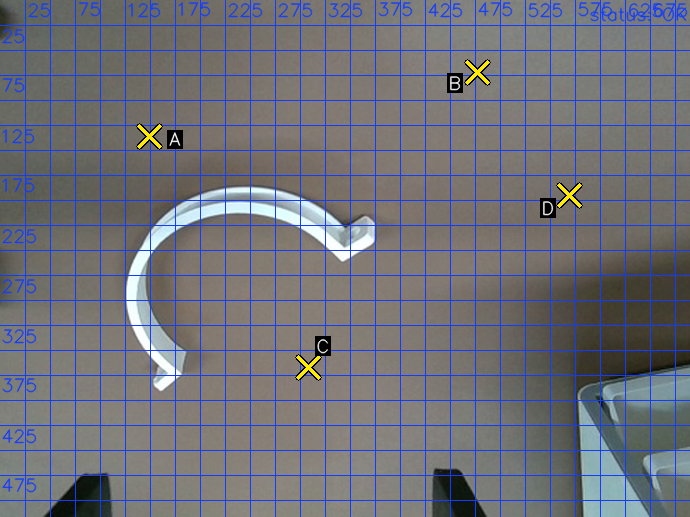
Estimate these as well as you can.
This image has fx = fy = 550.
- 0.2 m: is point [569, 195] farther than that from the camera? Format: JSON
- {"value": true}
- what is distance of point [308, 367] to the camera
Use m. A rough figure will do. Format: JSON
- {"value_m": 0.41}
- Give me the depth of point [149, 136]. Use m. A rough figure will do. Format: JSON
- {"value_m": 0.31}
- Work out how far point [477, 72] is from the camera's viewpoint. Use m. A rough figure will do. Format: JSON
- {"value_m": 0.31}
